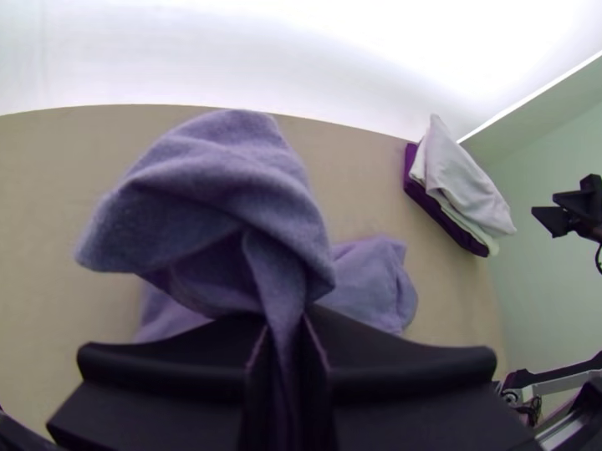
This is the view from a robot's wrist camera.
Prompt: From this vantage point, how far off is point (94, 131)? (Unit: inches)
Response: 10.5

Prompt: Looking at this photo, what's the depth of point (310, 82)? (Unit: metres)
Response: 0.467

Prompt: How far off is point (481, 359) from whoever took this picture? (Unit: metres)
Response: 0.040

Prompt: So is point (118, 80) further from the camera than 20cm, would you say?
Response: yes

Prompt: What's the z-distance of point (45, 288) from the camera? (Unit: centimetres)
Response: 19.1

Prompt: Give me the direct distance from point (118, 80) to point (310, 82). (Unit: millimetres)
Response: 318

